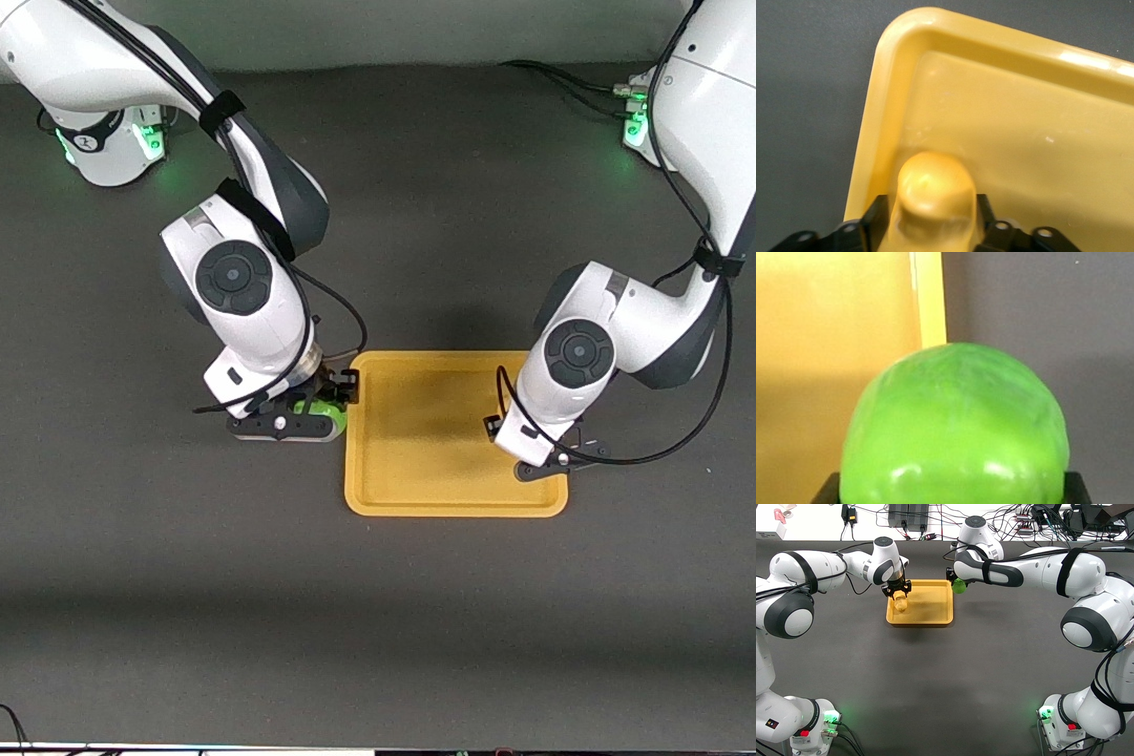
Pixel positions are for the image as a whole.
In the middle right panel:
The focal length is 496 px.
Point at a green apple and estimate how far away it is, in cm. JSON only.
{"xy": [953, 498], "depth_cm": 13.1}
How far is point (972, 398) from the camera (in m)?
0.144
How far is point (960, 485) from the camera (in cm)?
13.2
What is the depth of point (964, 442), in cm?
13.6
